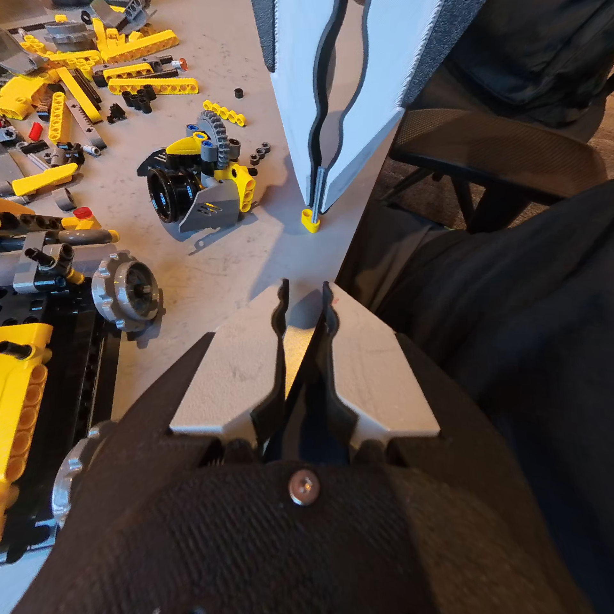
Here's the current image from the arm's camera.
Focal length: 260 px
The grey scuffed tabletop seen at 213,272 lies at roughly 0.16 m from the camera.
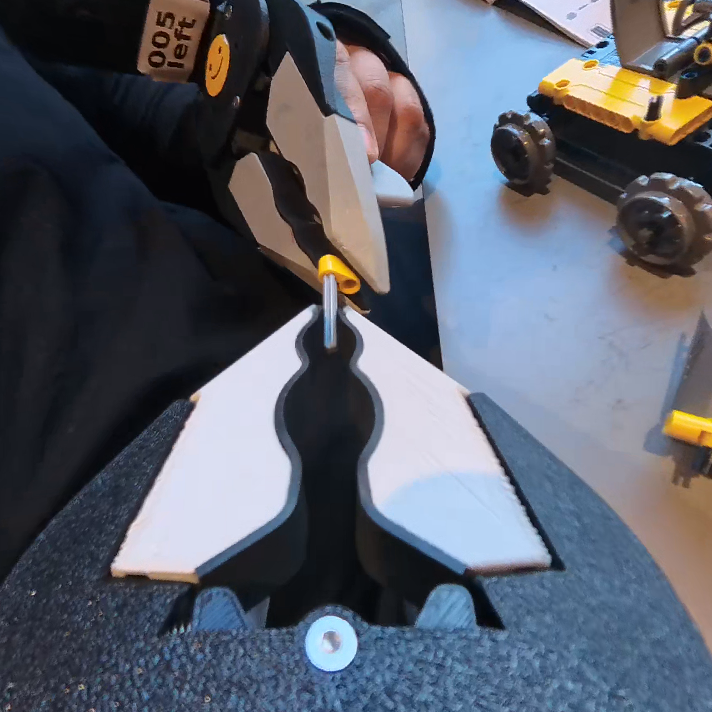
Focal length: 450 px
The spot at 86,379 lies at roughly 0.17 m from the camera.
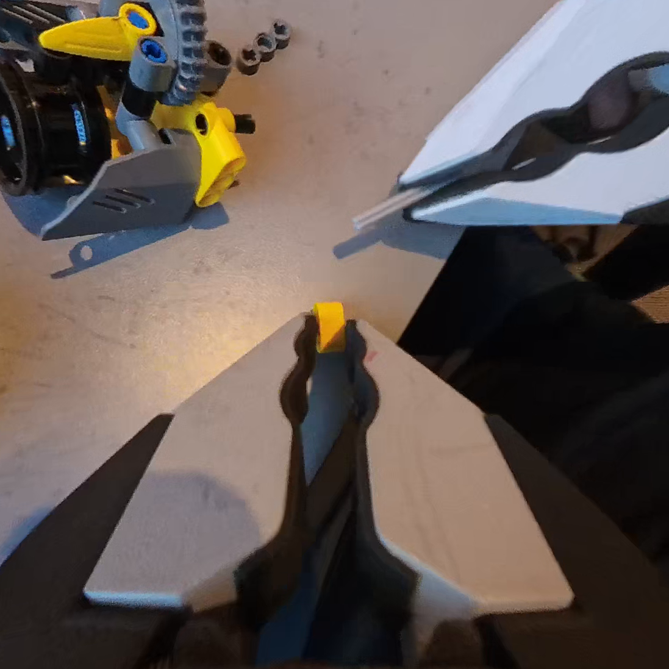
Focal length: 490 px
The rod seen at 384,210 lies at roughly 0.15 m from the camera.
